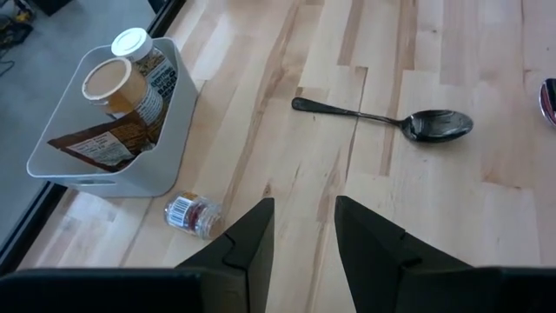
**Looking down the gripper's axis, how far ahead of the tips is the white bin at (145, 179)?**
183 millimeters

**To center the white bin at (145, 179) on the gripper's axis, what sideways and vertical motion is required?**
158 millimeters to the left; 70 millimeters down

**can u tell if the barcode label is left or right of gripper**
left

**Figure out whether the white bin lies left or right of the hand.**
left

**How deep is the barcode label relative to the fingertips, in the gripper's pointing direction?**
160 millimeters

